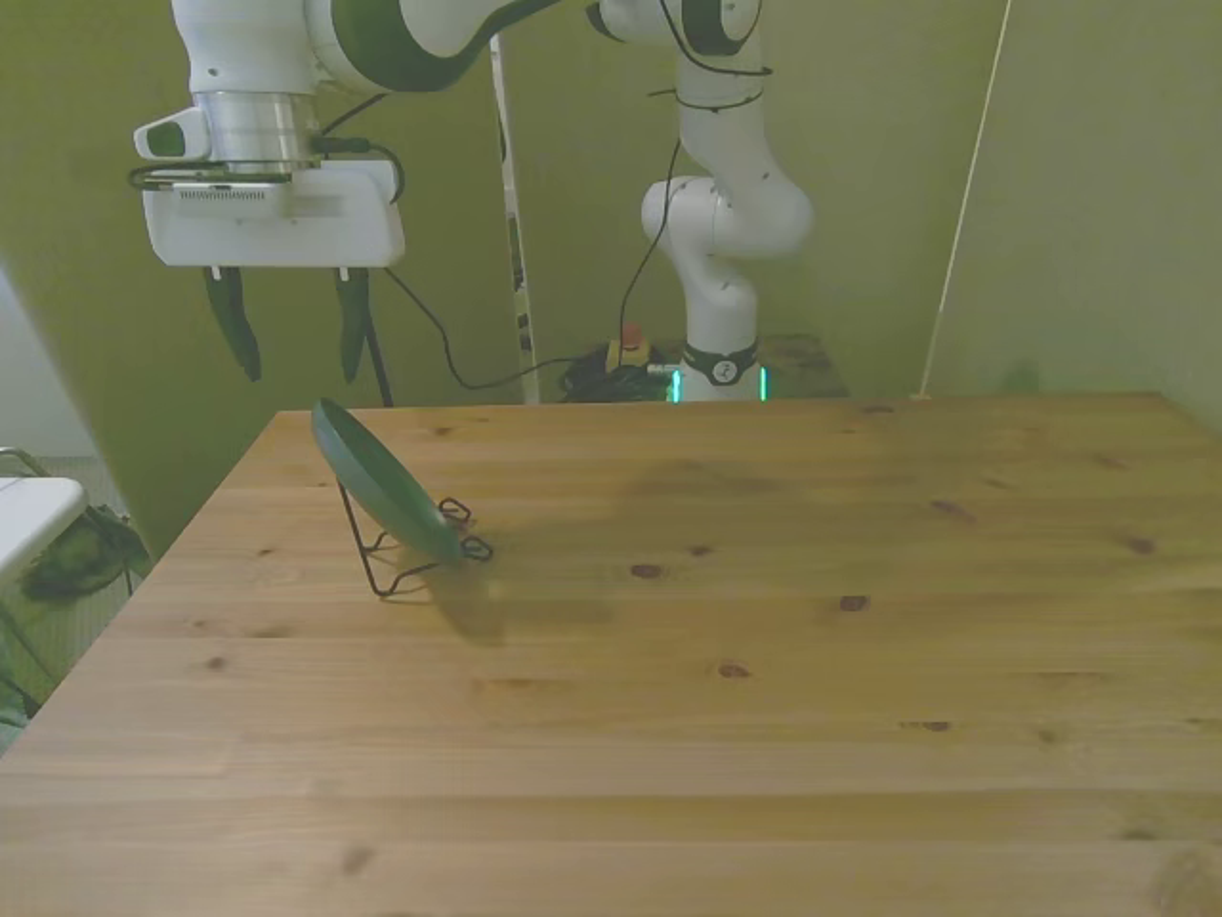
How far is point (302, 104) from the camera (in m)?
0.55
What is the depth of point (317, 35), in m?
0.55
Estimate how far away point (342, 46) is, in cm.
53.3
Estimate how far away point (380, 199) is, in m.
0.57
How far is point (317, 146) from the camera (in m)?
0.57
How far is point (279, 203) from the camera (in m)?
0.58
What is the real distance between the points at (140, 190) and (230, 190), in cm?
6.9
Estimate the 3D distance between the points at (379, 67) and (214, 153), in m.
0.14
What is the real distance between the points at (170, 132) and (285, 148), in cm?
8.4
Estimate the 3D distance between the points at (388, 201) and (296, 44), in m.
0.12
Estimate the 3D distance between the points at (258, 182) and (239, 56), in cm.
8.4
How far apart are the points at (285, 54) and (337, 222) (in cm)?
11.8
